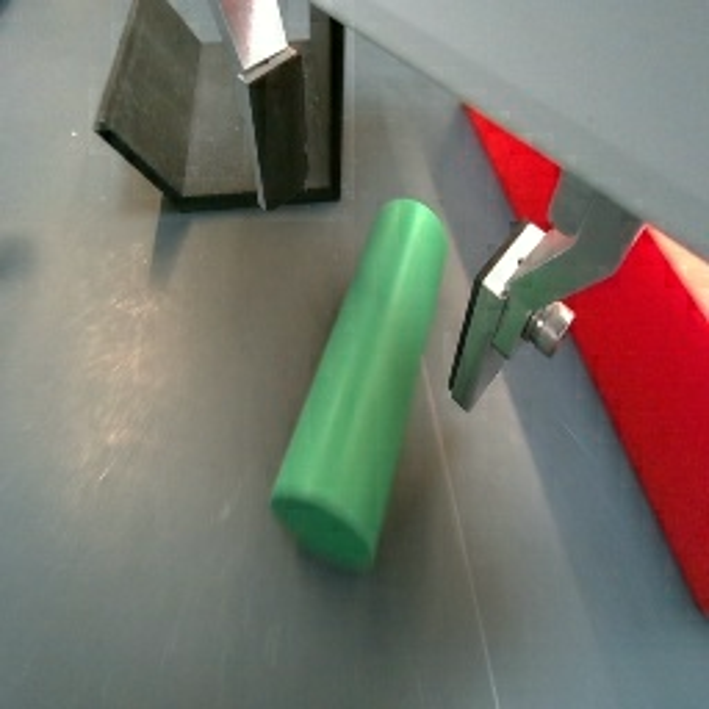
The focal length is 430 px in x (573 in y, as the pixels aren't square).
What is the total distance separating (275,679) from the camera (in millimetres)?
120

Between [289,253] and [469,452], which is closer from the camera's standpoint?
[469,452]

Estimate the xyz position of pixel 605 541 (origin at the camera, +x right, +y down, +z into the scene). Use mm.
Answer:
(85, 46, 142)

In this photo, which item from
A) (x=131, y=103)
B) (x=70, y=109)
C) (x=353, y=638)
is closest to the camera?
(x=353, y=638)

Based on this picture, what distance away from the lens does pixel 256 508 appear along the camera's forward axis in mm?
143

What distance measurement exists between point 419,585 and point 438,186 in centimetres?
15.3

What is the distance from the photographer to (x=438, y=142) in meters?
0.24

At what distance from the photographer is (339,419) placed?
0.407ft

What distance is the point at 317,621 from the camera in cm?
12.7

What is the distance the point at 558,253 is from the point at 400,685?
9.6 centimetres

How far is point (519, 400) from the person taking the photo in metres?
0.17

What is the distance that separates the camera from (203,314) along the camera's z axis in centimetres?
18.0

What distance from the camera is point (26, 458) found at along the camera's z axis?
5.80 inches

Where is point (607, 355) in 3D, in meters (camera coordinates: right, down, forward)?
(0.098, 0.000, 0.162)

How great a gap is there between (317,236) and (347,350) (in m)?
0.08

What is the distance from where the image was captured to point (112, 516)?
139 mm

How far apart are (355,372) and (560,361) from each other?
0.312ft

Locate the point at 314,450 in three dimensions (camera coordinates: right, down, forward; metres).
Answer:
(-0.009, 0.020, 0.120)

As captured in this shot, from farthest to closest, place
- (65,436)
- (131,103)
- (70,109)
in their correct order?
(70,109) > (131,103) > (65,436)

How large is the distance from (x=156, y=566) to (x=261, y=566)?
0.106ft

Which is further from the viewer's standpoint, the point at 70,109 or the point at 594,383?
the point at 70,109

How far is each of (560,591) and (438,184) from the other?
15.5 cm

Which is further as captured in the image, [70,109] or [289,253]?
[70,109]
